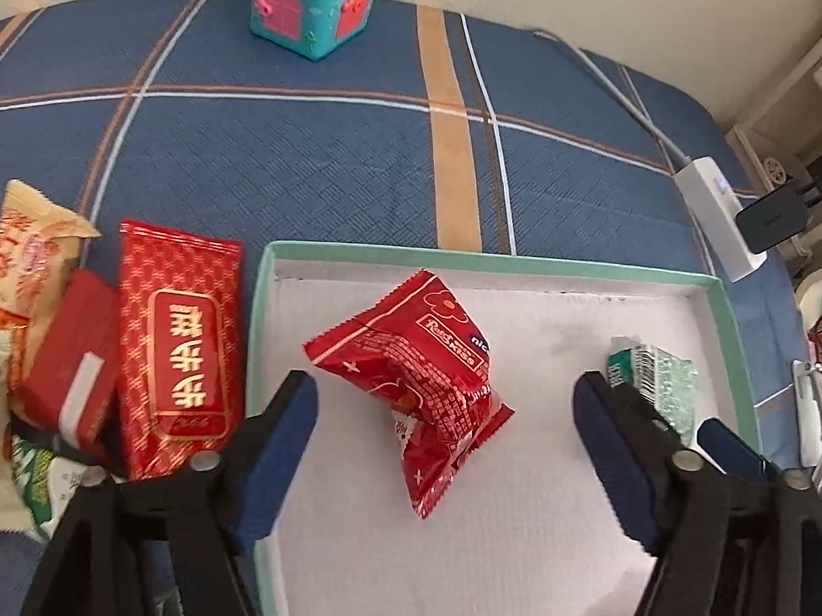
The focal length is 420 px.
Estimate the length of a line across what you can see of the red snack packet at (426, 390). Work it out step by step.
True size: about 6.8 cm
Opposite edges: (369, 308), (469, 453)
Size in the image = sqrt((469 - 369)^2 + (453 - 308)^2) = 176 px
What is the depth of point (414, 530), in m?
0.155
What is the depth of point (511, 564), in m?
0.159
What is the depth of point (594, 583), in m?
0.164
